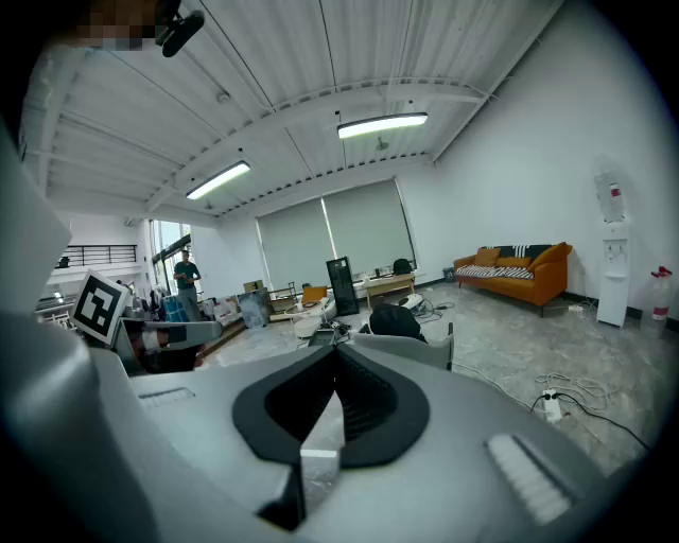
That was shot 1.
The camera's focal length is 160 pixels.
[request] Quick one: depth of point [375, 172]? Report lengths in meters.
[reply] 3.13
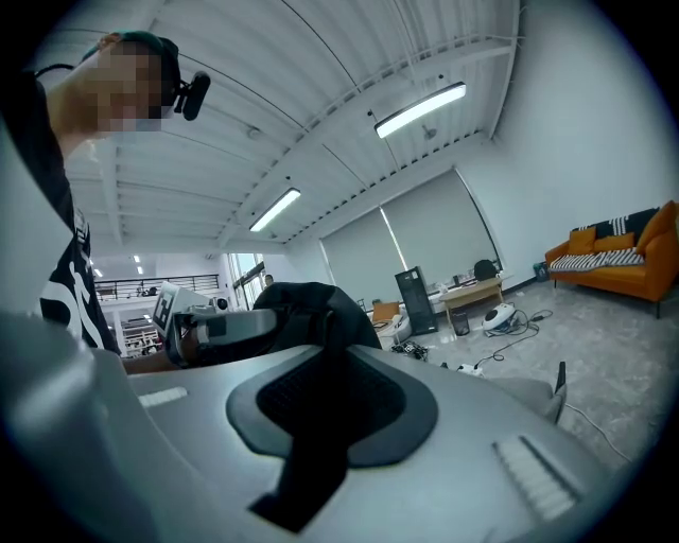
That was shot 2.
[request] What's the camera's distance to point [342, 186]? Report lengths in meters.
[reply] 2.77
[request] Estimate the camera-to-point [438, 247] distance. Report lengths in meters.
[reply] 2.69
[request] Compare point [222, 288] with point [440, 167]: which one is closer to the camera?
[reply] point [440, 167]
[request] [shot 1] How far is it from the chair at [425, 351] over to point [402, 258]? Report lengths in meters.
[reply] 3.07
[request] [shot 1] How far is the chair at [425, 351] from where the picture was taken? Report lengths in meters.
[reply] 0.48
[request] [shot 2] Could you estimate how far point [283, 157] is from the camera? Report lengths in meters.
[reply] 1.73
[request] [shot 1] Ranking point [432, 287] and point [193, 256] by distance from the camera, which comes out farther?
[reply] point [193, 256]
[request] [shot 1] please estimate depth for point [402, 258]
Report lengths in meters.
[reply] 3.29
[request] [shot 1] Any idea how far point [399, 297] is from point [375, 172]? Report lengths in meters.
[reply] 2.67
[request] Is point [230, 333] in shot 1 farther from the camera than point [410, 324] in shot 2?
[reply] Yes
